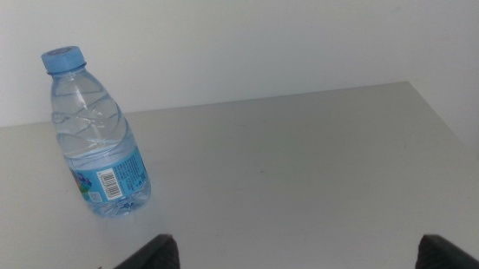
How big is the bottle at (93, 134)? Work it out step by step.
Actual span ≈ 16.5 cm
Edge pixels: (57, 49), (127, 213)
Span in pixels = √((127 − 57)² + (213 − 49)²) = 178 px
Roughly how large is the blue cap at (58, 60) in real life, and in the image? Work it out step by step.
Actual span ≈ 3.1 cm
Edge pixels: (45, 65), (81, 53)
Span in pixels = √((81 − 45)² + (65 − 53)²) = 38 px
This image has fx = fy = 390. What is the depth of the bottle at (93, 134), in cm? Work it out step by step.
Depth = focal length × actual span ÷ span in pixels = 390 × 16.5 ÷ 178 = 36.2 cm
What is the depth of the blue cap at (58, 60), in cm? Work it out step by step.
Depth = focal length × actual span ÷ span in pixels = 390 × 3.1 ÷ 38 = 31.8 cm
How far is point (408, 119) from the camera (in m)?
0.51
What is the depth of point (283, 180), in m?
0.42
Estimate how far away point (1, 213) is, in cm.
42.8
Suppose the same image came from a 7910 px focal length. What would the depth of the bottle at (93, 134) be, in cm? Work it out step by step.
Depth = focal length × actual span ÷ span in pixels = 7910 × 16.5 ÷ 178 = 733.2 cm
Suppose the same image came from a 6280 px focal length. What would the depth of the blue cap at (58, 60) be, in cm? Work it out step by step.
Depth = focal length × actual span ÷ span in pixels = 6280 × 3.1 ÷ 38 = 512.3 cm
